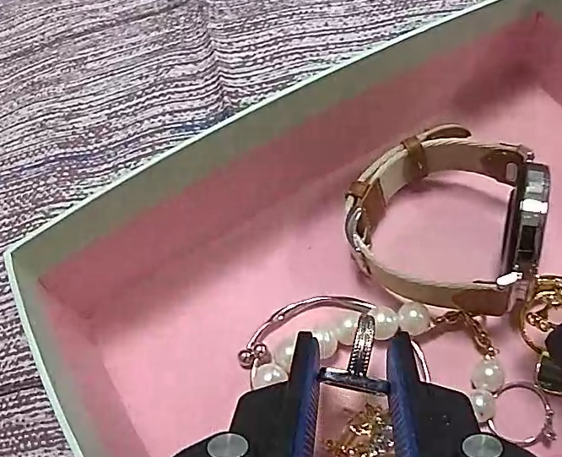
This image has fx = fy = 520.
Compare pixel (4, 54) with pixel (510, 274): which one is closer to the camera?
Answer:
pixel (510, 274)
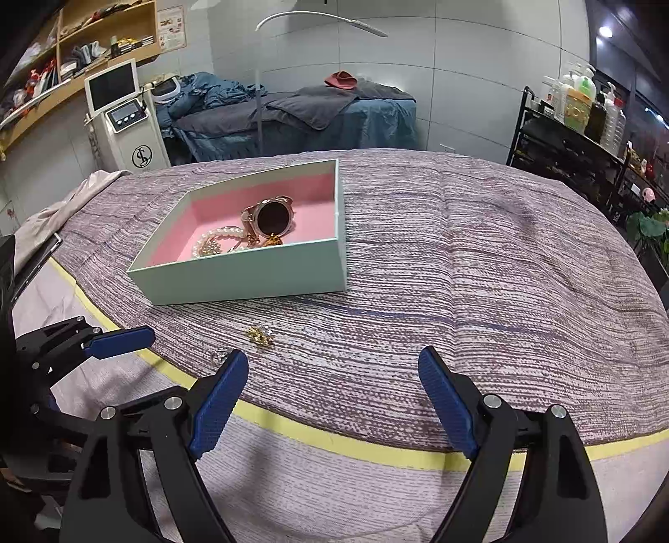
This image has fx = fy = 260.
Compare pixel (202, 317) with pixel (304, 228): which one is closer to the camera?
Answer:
pixel (202, 317)
